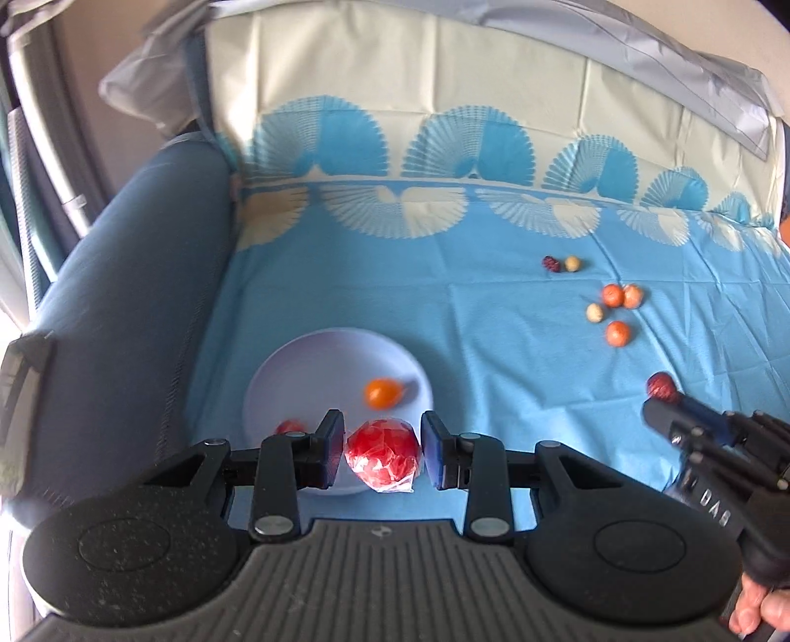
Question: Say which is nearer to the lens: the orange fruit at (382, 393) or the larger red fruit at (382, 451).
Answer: The larger red fruit.

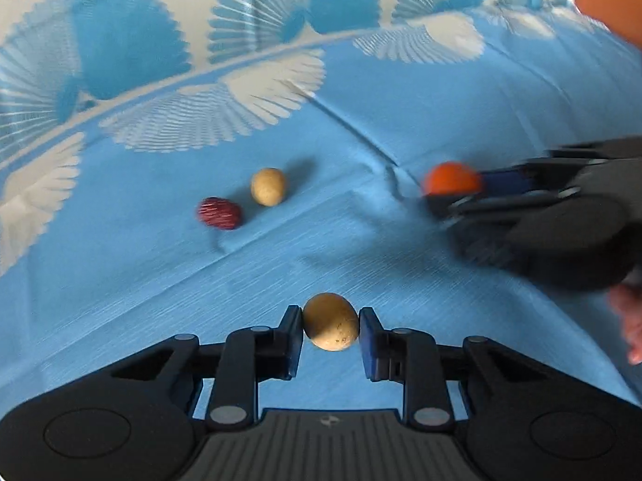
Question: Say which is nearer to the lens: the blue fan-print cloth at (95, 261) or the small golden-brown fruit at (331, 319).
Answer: The small golden-brown fruit.

